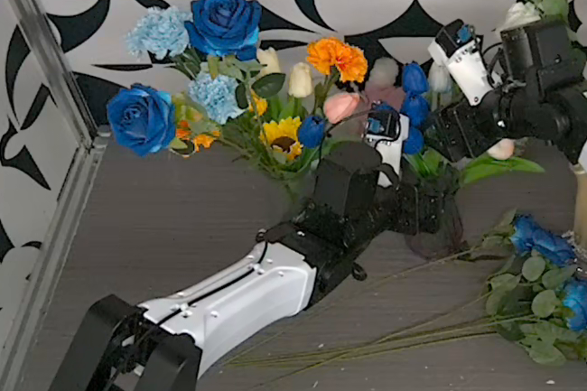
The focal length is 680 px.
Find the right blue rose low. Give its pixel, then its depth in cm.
(578, 341), 93.2 cm
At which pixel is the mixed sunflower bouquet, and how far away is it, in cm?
(203, 72), 66.8 cm
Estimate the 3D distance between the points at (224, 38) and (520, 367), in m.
0.594
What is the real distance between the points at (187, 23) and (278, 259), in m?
0.239
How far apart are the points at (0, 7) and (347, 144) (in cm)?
65.0
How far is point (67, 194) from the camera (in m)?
1.201
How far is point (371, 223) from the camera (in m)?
0.758
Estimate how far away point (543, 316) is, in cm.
92.1
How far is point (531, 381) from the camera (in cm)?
93.6
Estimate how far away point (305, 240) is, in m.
0.681
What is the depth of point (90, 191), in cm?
115.4
